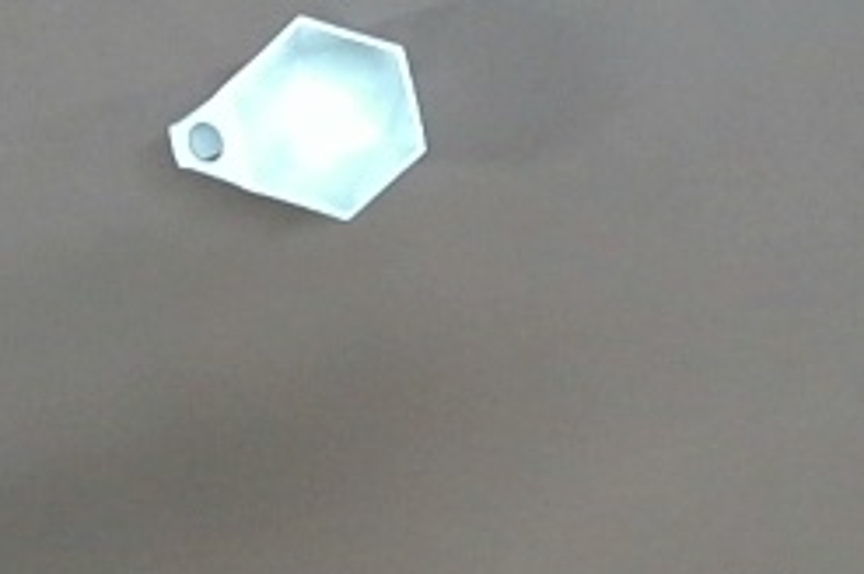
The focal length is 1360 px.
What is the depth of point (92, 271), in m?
0.685
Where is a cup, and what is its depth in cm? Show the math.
Position in the image: (302, 120)
Endpoints: (221, 87), (426, 150)
Size in pixels = sqrt((426 - 221)^2 + (150 - 87)^2) = 214 px
Real size: about 10.0 cm
Depth = focal length * real size / size in pixels = 1360 * 10.0 / 214 = 63.6 cm
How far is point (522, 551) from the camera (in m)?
0.693
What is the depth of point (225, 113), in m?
0.601
